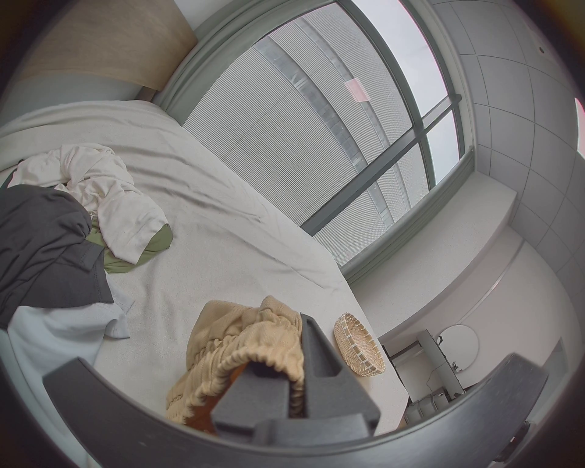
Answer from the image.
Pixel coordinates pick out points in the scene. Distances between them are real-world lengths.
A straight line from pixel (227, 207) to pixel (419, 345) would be 262.8 cm long.
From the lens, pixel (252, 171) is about 114.3 cm away.
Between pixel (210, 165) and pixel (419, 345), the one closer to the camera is pixel (210, 165).
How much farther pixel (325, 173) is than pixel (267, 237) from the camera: 63.2 cm.
